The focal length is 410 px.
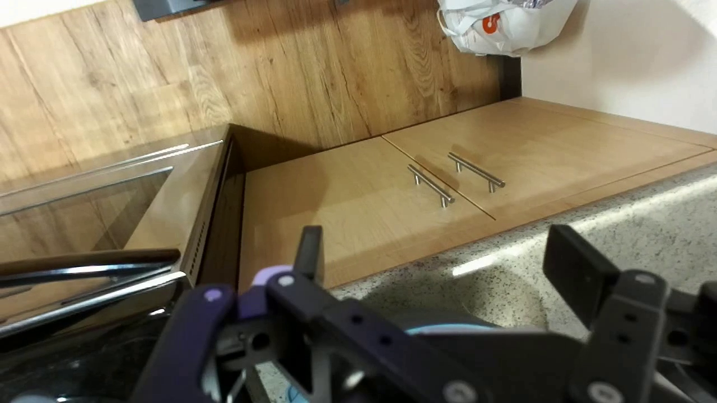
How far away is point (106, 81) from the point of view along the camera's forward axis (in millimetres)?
1061

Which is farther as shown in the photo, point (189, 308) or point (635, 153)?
point (635, 153)

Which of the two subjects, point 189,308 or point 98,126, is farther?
point 98,126

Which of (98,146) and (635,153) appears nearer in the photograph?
(635,153)

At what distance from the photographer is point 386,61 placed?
3.804 feet

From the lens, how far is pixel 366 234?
69.0cm

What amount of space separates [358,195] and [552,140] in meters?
0.410

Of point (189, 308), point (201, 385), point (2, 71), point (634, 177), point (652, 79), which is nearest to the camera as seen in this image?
point (201, 385)

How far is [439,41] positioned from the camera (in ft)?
3.830

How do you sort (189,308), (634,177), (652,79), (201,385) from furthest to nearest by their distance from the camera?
(652,79)
(634,177)
(189,308)
(201,385)

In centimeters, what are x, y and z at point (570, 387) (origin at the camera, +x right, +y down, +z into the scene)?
(3.9, 3.5, 7.7)

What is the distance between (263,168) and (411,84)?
0.492 metres

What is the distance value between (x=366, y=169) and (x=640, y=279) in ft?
2.810

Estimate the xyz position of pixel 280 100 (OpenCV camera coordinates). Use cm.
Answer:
(-22.5, -28.5, 115.2)

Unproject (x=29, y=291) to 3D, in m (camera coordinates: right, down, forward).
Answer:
(-0.372, 0.101, 0.462)

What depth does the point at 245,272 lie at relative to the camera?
661mm

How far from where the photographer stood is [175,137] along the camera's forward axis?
1.122m

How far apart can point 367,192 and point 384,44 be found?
0.516 metres

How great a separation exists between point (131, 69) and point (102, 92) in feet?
0.320

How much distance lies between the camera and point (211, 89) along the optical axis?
43.76 inches

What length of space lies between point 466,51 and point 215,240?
0.804 metres

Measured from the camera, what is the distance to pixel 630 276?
0.395 feet

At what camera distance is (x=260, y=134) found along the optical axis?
1.170m
